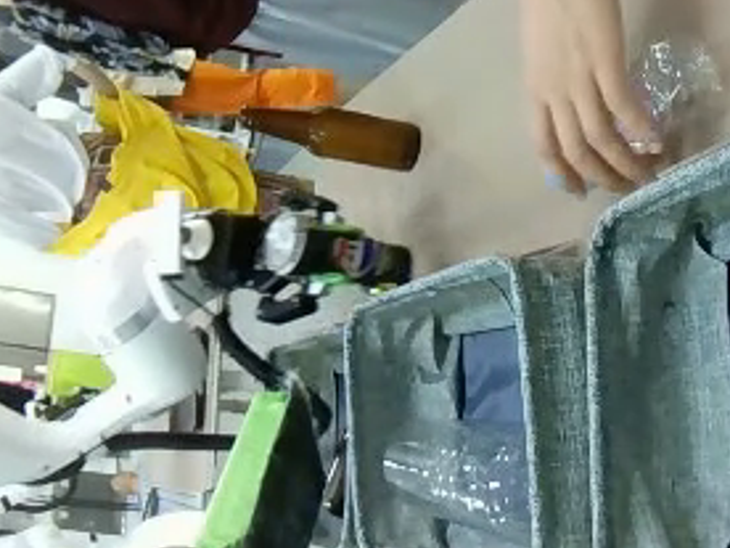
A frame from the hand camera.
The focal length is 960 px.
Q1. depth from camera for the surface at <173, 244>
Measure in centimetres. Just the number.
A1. 88.6

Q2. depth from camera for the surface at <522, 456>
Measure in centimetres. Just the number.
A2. 73.7

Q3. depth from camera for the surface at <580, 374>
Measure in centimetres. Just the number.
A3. 58.9

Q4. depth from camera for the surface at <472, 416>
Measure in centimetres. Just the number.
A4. 81.7

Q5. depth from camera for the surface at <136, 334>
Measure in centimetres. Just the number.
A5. 98.6

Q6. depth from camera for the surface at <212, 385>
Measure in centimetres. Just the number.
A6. 244.9

